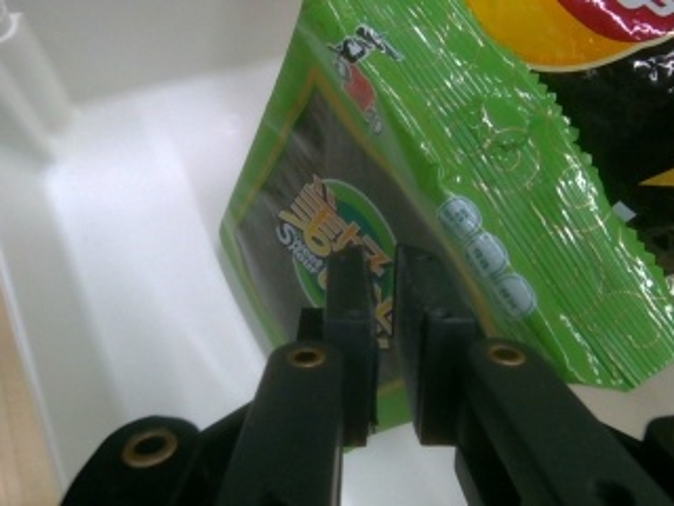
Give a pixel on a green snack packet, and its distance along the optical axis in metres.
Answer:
(483,178), 0.096 metres

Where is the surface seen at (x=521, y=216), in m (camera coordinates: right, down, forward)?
(0.038, -0.008, 0.093)

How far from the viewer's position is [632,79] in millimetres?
91

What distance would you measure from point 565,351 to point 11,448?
197 millimetres

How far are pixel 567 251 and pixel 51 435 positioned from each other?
168 millimetres

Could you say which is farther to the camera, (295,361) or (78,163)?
(78,163)

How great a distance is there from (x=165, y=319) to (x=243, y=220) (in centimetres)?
6.3

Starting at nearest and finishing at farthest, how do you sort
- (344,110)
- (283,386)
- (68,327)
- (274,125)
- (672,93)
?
(283,386) < (672,93) < (344,110) < (274,125) < (68,327)

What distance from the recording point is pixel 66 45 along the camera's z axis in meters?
0.20

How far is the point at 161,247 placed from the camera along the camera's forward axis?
0.701 feet

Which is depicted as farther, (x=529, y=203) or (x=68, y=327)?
(x=68, y=327)

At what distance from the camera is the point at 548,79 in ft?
0.33

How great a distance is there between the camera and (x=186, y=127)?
243 mm

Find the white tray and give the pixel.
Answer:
(106, 241)

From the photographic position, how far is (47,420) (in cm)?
15.5

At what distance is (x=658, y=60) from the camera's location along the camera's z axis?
0.09 m

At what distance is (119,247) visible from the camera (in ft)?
0.69

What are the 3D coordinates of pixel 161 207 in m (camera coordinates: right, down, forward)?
(-0.085, -0.022, 0.222)

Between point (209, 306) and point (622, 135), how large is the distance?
16.9 cm
